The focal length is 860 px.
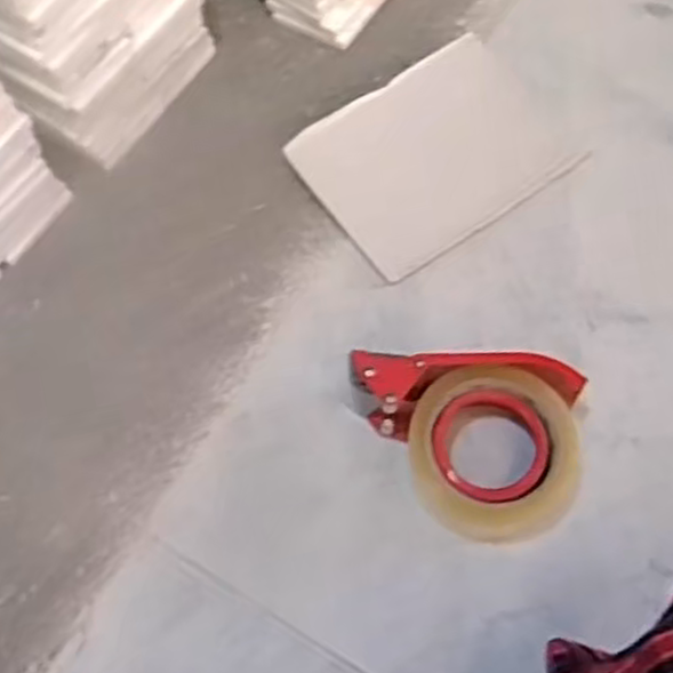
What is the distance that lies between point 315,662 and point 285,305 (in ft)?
0.805

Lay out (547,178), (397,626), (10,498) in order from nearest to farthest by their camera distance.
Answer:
(397,626) < (10,498) < (547,178)

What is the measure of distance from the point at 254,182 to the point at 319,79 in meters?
0.117

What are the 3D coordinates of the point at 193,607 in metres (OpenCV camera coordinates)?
(-0.088, 0.166, 0.540)

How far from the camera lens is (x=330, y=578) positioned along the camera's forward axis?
1.785 feet

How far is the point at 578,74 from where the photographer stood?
707mm

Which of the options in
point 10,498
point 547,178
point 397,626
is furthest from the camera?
point 547,178

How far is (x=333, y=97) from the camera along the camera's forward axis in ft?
2.385

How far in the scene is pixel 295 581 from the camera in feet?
1.788

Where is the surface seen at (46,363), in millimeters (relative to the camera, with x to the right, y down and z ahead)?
(-207, 19, 622)

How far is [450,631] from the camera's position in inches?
20.53

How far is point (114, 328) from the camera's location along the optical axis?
63.4 cm

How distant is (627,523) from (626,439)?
2.25 inches

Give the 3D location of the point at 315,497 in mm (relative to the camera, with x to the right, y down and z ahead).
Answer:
(-13, 105, 569)

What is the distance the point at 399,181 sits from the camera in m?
0.661

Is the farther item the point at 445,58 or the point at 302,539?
the point at 445,58

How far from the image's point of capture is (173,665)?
52.5 cm

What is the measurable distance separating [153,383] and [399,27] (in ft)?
1.268

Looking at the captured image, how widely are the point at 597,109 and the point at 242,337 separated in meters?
0.343

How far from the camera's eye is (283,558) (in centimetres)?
55.2

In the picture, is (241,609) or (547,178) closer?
(241,609)

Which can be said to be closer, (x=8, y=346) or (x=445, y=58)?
(x=8, y=346)

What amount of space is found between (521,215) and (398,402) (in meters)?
0.200
